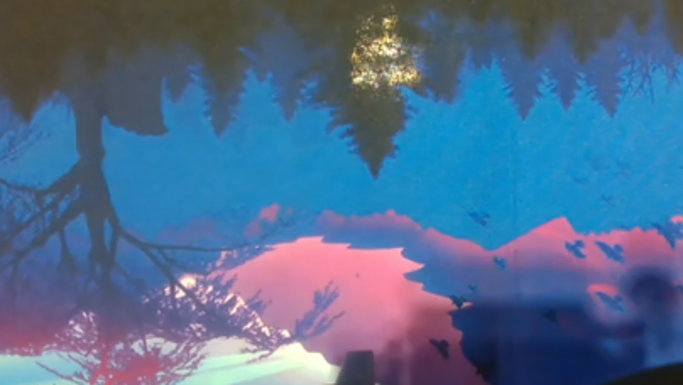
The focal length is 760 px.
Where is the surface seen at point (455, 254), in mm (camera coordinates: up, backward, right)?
(-35, -424, 64)

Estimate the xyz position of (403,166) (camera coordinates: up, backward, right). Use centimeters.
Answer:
(1.5, -42.5, 3.4)

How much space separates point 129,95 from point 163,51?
0.031 meters

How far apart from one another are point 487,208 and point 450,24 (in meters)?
0.105

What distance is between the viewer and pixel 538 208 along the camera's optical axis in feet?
1.375

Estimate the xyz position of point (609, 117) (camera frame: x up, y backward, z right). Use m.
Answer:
(0.042, -0.413, 0.149)

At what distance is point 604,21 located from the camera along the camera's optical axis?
16.17 inches

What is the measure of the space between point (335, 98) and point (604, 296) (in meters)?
0.186

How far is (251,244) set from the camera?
0.434m

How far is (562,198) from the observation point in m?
0.418

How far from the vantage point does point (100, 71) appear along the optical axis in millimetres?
437

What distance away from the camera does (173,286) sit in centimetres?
44.0

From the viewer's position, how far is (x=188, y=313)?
440 mm

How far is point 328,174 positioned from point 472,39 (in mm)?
110

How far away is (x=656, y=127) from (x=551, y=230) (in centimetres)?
8.1

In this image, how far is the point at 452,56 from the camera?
41.9 cm

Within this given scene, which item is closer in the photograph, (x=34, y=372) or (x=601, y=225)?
(x=601, y=225)

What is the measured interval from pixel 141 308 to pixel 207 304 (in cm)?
3.7

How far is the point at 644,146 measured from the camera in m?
0.412
